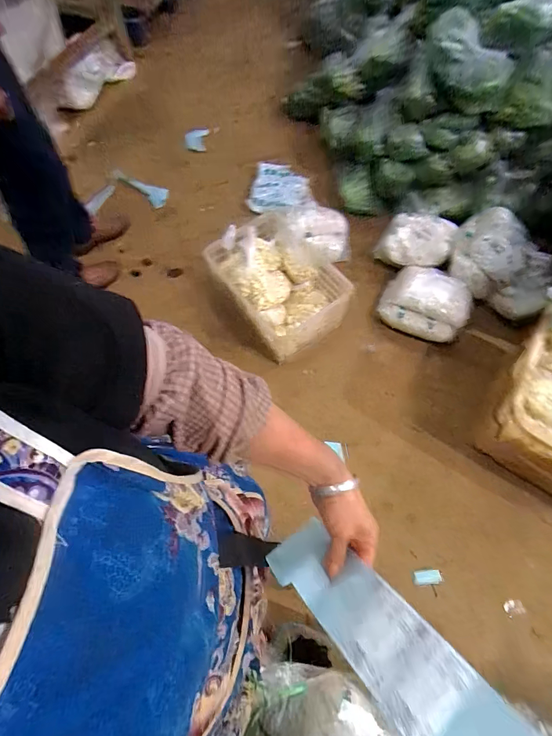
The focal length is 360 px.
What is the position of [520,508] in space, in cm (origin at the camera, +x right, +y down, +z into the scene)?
(76.2, 43.8, 111.5)

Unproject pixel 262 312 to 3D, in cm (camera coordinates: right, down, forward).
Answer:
(-4.8, -19.6, 125.4)

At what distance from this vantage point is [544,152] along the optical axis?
1.287m

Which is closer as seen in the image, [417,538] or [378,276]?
[417,538]

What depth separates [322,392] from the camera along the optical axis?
4.213 ft

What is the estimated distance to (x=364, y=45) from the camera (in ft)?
4.875

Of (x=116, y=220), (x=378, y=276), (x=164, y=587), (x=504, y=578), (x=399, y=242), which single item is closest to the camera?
(x=164, y=587)

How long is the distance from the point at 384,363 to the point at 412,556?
0.642 m

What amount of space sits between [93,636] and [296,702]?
0.508m

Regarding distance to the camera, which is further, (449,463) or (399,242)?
(399,242)

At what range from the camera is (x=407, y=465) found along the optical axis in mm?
1174

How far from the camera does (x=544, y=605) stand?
104.6 cm

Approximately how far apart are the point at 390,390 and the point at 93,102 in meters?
2.383

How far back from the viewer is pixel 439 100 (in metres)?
1.298

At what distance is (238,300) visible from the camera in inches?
49.93

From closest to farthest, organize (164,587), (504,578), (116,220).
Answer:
(164,587), (504,578), (116,220)

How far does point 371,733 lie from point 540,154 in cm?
171.1

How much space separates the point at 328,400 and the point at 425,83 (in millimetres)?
1219

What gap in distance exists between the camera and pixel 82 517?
0.172 meters

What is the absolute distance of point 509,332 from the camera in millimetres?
1357

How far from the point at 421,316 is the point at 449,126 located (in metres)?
0.723

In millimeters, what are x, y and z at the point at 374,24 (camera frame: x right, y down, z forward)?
(411, -1427, 1489)
